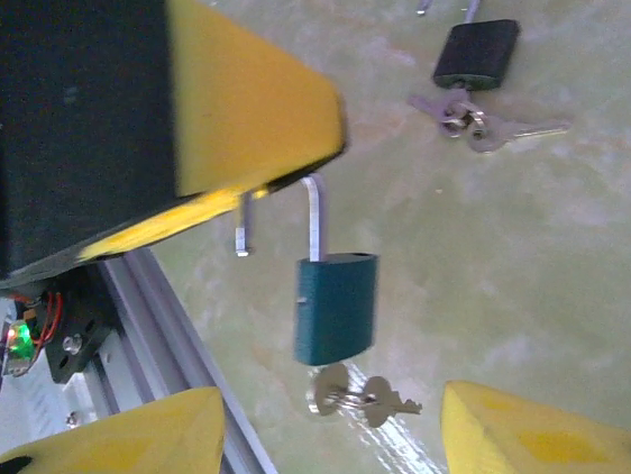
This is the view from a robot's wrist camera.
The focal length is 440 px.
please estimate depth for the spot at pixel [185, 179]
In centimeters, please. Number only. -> 8
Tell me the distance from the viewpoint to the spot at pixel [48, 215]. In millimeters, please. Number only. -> 76
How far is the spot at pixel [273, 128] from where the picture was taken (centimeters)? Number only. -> 9
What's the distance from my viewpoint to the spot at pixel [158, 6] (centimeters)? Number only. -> 7
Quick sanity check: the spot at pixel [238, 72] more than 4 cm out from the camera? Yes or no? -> Yes.
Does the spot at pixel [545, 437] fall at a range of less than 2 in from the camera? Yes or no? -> No.
